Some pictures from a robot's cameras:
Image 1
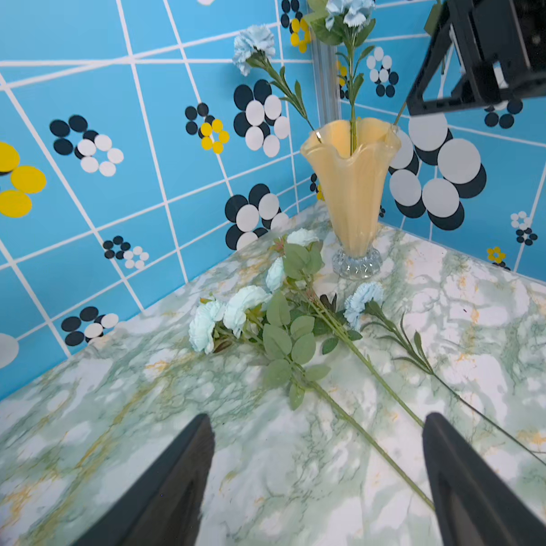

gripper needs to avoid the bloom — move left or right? left
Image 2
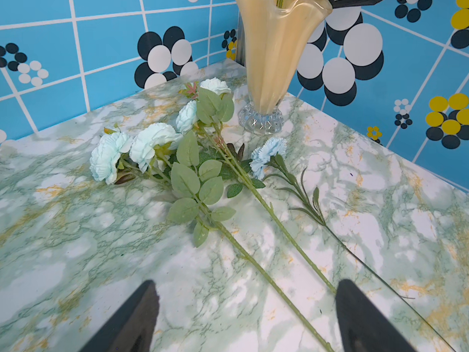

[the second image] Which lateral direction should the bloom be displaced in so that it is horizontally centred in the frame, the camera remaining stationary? right
